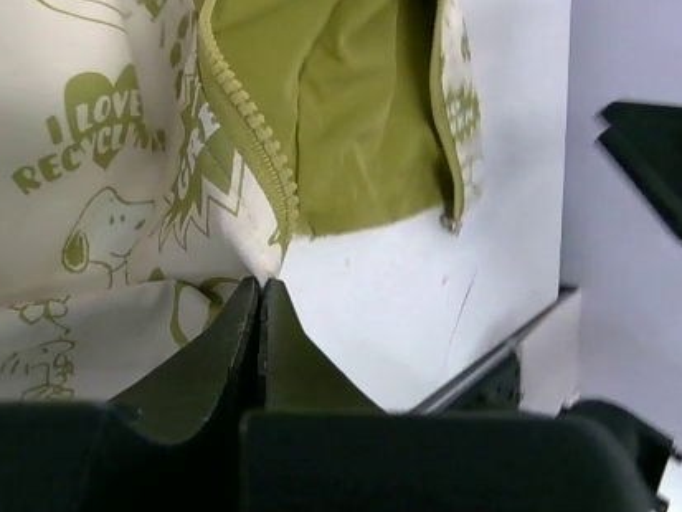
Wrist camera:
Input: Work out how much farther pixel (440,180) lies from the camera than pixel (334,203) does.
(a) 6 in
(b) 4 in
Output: b
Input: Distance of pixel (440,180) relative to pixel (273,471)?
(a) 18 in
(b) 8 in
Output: a
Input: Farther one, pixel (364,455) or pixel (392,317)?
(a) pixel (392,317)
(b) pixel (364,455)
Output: a
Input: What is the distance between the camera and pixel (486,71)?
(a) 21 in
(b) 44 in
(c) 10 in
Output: a
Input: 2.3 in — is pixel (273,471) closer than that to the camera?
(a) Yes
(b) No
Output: a
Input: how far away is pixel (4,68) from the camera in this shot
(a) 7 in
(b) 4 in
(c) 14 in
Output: a
